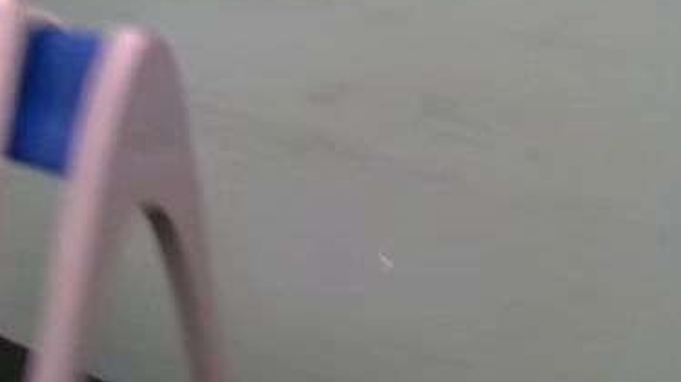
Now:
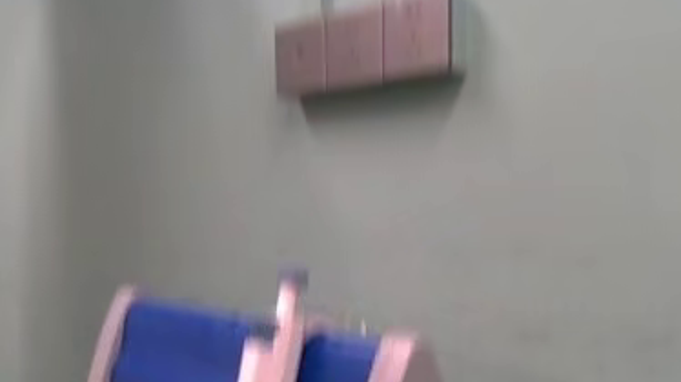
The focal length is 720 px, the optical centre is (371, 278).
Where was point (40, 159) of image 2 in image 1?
out of view
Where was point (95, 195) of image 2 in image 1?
out of view
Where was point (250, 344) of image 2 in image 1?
out of view
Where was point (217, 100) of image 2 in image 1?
out of view
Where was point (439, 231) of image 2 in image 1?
out of view
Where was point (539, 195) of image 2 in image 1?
out of view
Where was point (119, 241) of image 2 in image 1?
out of view
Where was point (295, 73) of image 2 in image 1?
out of view
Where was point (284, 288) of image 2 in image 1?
out of view
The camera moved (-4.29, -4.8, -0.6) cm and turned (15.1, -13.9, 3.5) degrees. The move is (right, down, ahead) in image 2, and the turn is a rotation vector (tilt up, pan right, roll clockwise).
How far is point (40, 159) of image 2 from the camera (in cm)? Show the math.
Same point in image 1: out of view, so can't triangulate
Estimated depth ≈ 138.1 cm
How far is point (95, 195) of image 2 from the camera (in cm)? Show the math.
Same point in image 1: out of view, so can't triangulate
Estimated depth ≈ 126.1 cm
